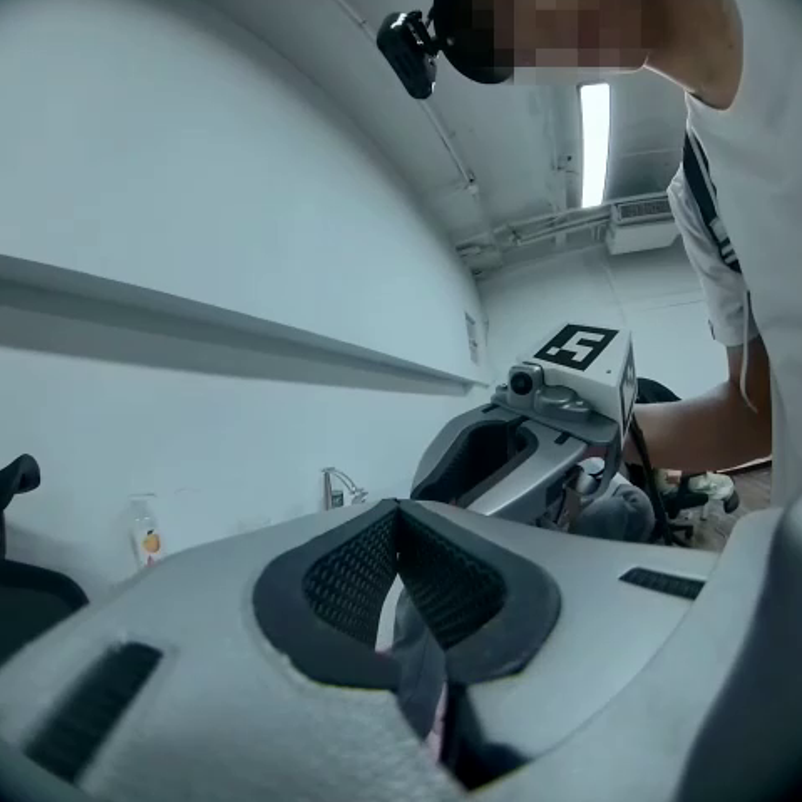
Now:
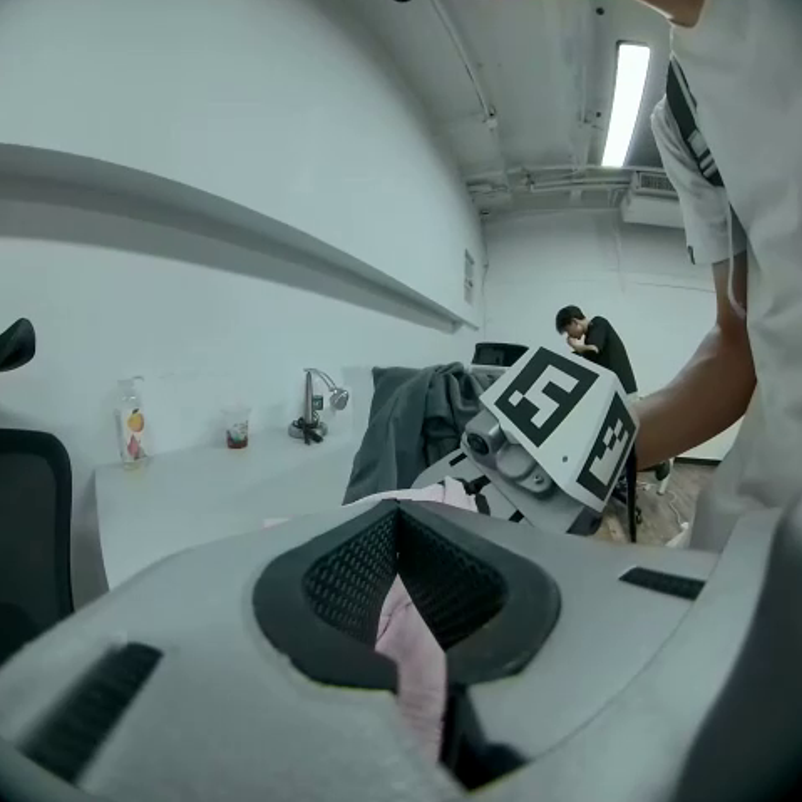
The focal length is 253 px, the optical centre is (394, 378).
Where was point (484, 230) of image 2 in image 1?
[480, 288]
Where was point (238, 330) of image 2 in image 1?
[248, 437]
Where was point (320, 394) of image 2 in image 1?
[340, 492]
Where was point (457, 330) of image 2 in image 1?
[469, 392]
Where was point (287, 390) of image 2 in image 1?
[305, 491]
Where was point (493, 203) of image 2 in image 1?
[483, 262]
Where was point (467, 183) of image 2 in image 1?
[457, 248]
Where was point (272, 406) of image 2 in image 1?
[290, 507]
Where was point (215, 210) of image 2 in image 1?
[214, 317]
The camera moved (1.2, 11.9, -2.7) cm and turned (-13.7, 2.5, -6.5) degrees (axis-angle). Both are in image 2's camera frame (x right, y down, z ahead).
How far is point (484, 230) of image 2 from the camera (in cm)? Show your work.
In image 1: (480, 288)
Lens distortion: too large to triangulate
Estimated depth ≈ 302.3 cm
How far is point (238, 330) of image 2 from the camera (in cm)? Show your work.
In image 1: (248, 437)
Lens distortion: too large to triangulate
Estimated depth ≈ 78.2 cm
